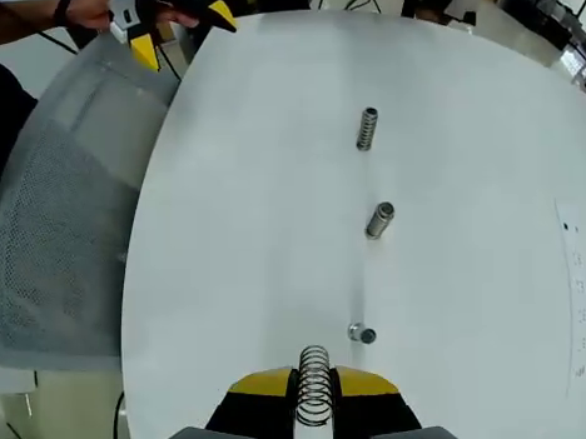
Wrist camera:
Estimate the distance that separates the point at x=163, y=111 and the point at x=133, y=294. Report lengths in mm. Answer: 286 mm
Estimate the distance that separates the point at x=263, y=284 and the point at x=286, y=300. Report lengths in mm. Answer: 26 mm
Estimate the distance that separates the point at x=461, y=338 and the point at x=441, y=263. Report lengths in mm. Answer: 80 mm
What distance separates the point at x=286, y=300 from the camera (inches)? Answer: 9.2 in
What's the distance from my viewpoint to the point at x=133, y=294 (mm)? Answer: 250 mm
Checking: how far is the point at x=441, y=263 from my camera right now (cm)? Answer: 23.3 cm
